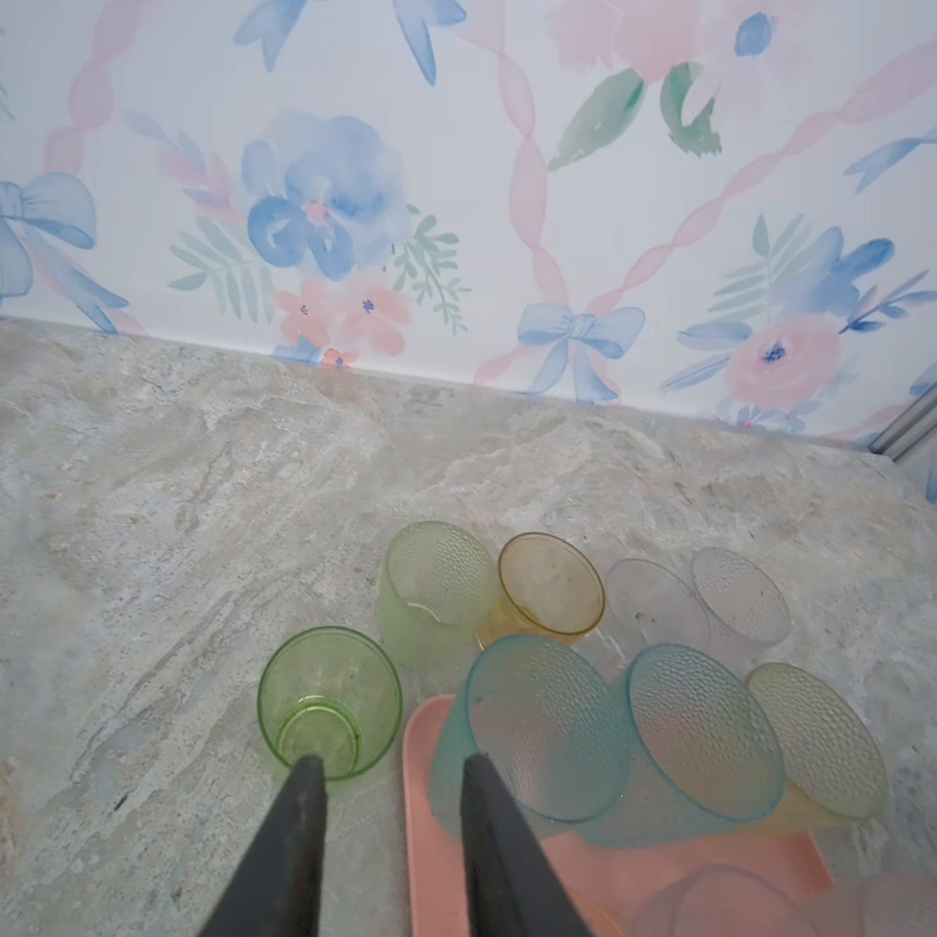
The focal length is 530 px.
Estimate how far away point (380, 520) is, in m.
0.45
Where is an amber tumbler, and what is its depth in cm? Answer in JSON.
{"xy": [550, 584], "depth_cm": 37.4}
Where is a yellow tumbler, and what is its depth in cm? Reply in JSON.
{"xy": [817, 750], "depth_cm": 28.4}
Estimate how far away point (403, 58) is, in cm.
42.0
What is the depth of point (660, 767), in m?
0.24
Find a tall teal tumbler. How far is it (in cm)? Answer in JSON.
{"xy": [546, 727], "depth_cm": 24.0}
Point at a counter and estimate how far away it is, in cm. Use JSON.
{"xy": [26, 568], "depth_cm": 36.1}
